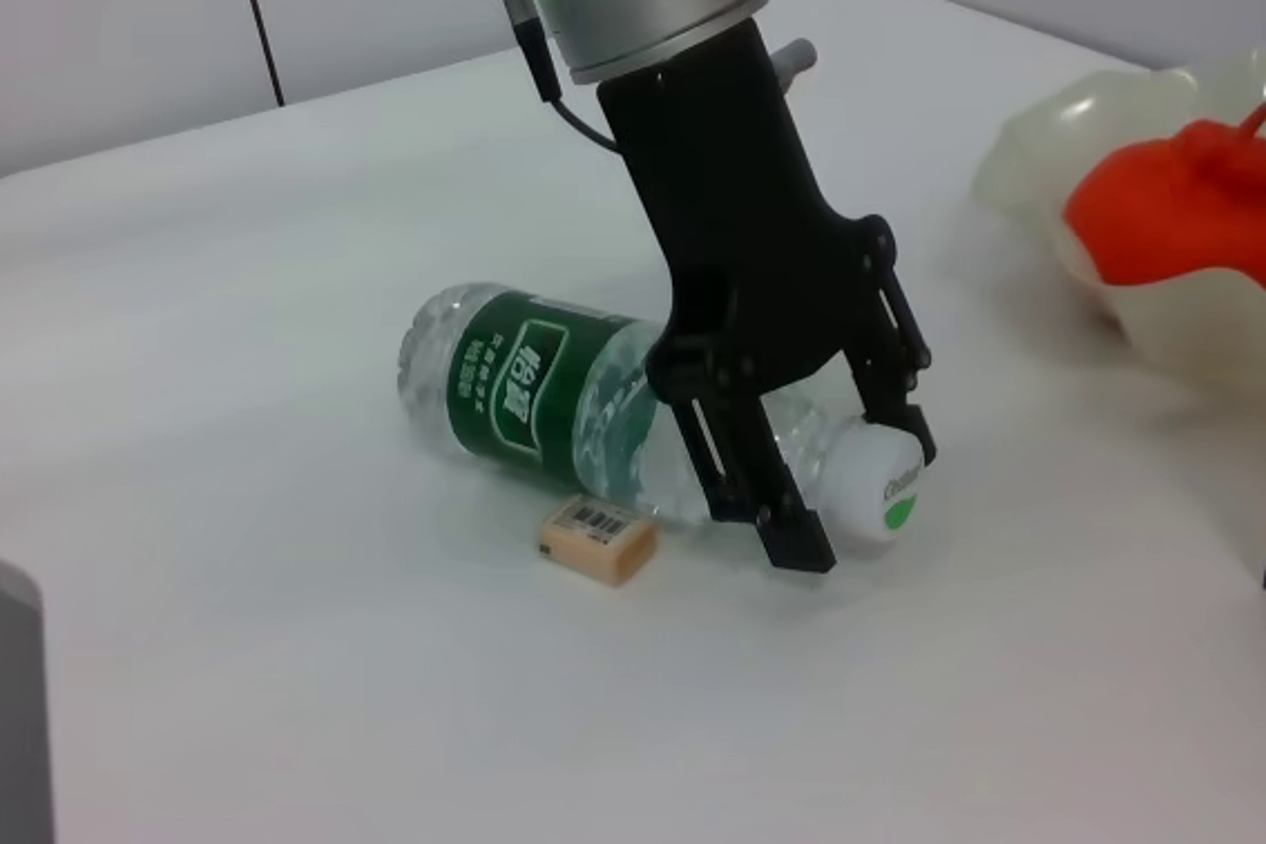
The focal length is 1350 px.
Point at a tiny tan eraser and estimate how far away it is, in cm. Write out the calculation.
Position in the image: (601, 541)
Endpoints: (549, 517), (645, 559)
Size in the image = sqrt((645 - 549)^2 + (559 - 517)^2) = 105 px
Actual size: about 3.3 cm
Distance = focal length * actual size / size in the image = 1350 * 3.3 / 105 = 42.4 cm
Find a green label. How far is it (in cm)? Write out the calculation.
Position in the image: (528, 351)
Endpoints: (506, 460), (551, 304)
Size in the image = sqrt((551 - 506)^2 + (460 - 304)^2) = 162 px
Actual size: about 5.4 cm
Distance = focal length * actual size / size in the image = 1350 * 5.4 / 162 = 45.0 cm
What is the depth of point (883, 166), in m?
0.664
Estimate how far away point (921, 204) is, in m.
0.621
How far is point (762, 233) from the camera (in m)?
0.348
